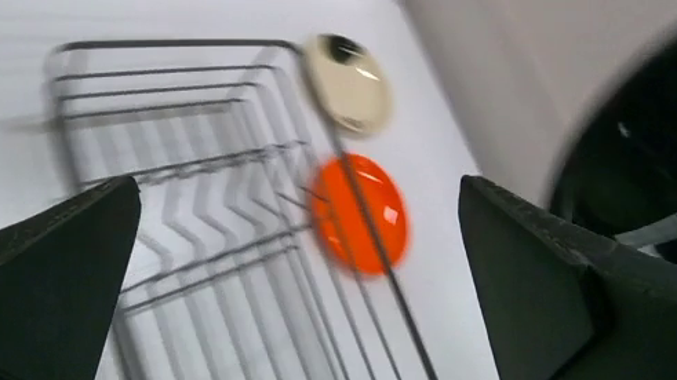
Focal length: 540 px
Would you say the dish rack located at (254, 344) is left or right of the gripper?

left

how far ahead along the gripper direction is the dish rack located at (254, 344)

around 0.079 m

